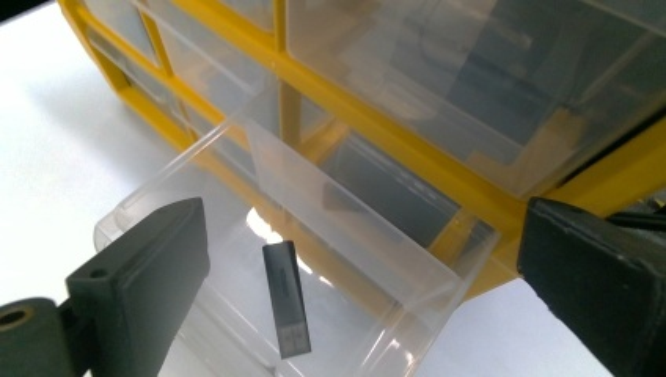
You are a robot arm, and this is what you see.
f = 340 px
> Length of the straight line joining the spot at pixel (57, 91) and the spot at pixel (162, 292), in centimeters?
44.8 cm.
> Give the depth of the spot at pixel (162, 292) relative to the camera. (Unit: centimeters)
7.2 cm.
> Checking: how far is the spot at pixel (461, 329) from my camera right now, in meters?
0.303 m.
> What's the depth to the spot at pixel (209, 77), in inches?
8.7 in.
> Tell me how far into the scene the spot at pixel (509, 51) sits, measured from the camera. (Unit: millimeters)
89 mm.
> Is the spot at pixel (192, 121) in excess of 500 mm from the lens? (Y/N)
N.
